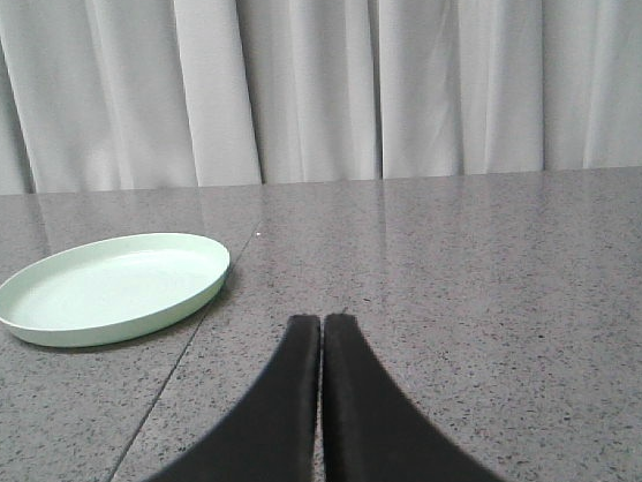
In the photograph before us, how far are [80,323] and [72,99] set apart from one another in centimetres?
45.7

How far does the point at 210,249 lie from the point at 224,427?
0.470m

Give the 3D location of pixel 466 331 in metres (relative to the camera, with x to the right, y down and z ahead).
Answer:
(0.100, 0.062, 0.398)

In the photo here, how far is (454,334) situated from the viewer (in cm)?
39.4

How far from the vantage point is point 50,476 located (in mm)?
296

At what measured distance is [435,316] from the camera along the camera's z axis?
42.0 centimetres

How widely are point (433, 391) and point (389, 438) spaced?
0.911ft

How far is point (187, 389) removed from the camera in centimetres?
35.7

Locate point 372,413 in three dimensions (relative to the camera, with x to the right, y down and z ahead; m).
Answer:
(0.007, 0.024, 0.081)

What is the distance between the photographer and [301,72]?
74.7 centimetres

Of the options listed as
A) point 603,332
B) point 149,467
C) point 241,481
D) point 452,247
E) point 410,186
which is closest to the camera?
point 241,481

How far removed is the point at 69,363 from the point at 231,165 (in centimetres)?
43.4

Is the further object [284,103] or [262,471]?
[284,103]

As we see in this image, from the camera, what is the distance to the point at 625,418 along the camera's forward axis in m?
0.305

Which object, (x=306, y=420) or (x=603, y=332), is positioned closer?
(x=306, y=420)

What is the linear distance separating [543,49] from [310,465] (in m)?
0.782

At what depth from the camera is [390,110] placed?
2.489 feet

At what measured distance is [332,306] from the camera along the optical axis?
0.447 meters

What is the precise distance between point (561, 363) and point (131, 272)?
367mm

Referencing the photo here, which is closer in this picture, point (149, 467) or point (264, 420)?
point (264, 420)

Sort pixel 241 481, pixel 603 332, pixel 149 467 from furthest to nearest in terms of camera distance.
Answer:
pixel 603 332 > pixel 149 467 > pixel 241 481

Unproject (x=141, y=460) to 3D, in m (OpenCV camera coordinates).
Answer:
(-0.093, 0.113, 0.302)

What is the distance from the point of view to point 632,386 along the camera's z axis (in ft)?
1.075
